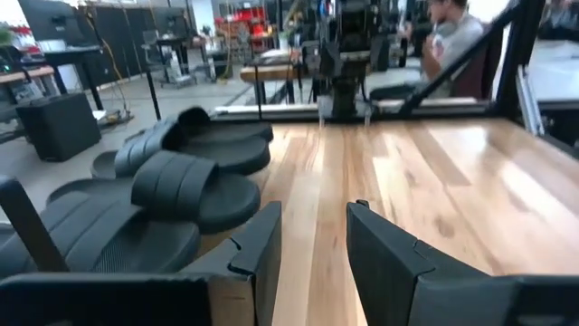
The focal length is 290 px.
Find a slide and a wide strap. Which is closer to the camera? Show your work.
Slide: pixel (228, 143), depth ≈ 45.3 cm
Wide strap: pixel (172, 177), depth ≈ 30.4 cm
Comparison: 30.4 < 45.3
Closer to the camera: wide strap
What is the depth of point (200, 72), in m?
5.791
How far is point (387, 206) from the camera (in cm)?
40.7
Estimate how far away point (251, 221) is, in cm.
8.6
